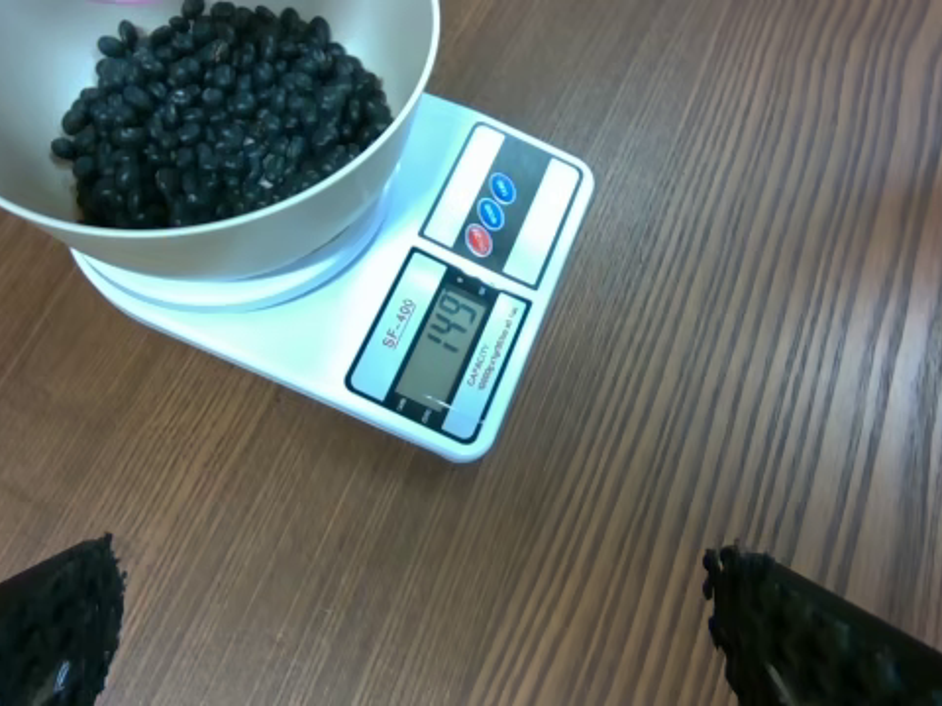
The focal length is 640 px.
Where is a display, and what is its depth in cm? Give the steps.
Location: (458, 314)
Opposite edges: (418, 403), (466, 294)
Span in pixels = √((466 - 418)² + (403 - 294)²) = 119 px
Actual span ≈ 5.1 cm
Distance = focal length × actual span / span in pixels = 640 × 5.1 / 119 = 27.4 cm
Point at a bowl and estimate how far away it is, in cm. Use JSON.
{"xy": [0, 55], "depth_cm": 22.9}
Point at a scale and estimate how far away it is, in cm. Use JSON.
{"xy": [393, 326], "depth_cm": 25.7}
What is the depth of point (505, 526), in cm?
25.4
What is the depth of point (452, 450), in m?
0.246
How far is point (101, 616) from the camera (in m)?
0.090
